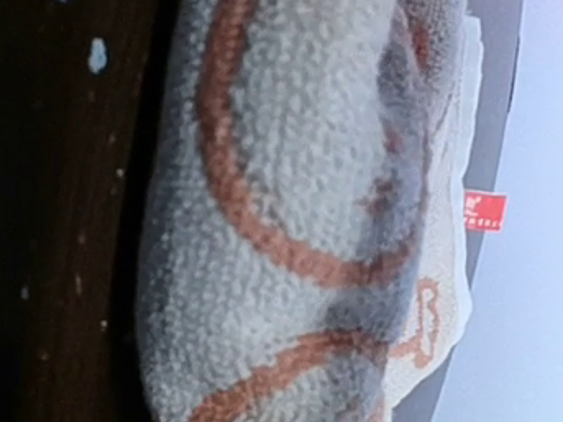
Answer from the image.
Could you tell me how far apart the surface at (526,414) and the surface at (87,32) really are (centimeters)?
Just about 59.4 centimetres.
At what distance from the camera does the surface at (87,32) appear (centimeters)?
That's 6.4 centimetres.
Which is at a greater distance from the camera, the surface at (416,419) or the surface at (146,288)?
The surface at (416,419) sits farther back.
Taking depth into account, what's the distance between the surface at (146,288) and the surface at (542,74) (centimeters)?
Close to 56.0 centimetres.
